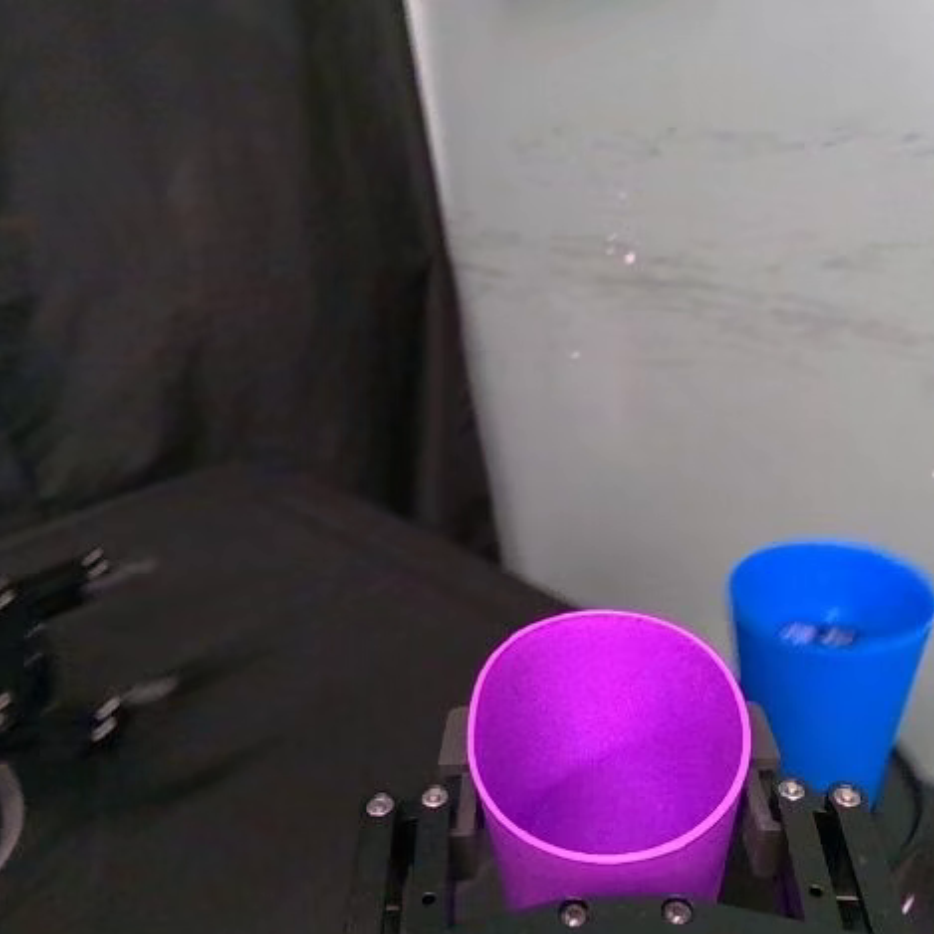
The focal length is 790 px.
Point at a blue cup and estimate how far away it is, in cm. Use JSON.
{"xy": [835, 616], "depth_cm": 28.1}
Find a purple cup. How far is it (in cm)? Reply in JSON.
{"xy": [610, 717], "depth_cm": 17.3}
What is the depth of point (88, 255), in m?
0.705
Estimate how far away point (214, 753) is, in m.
0.449
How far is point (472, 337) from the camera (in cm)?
100.6
